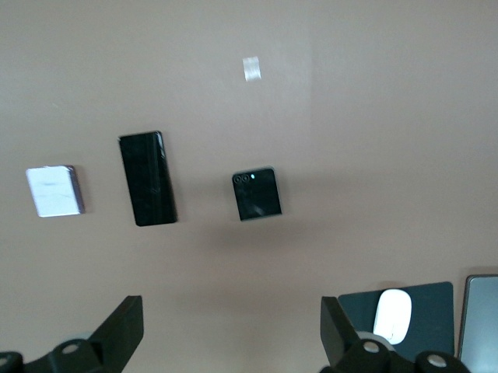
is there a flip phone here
Yes.
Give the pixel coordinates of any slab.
149,179
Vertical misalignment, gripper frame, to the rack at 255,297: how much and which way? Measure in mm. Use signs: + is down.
Rack not found.
